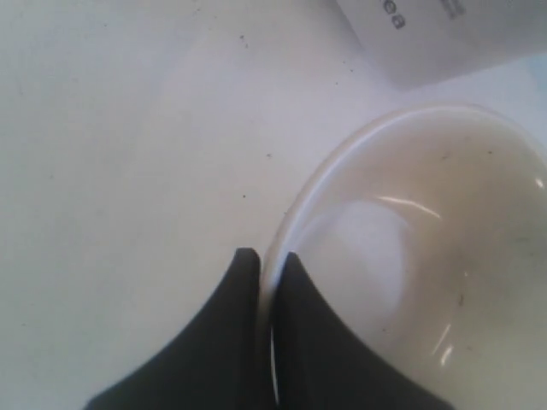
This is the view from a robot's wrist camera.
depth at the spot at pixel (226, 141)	17 centimeters.
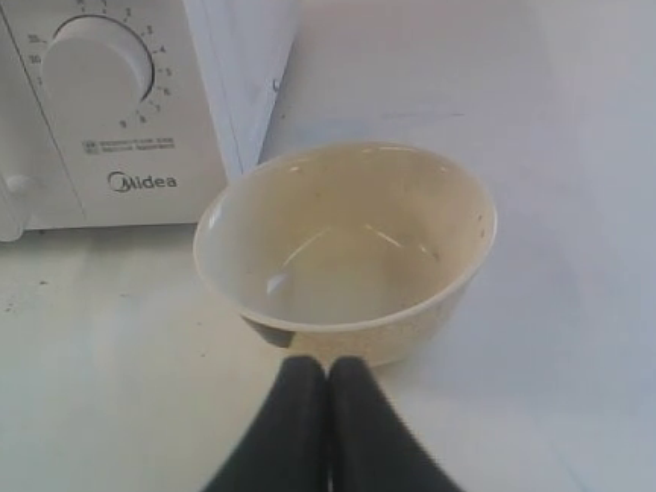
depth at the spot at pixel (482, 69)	52 centimeters.
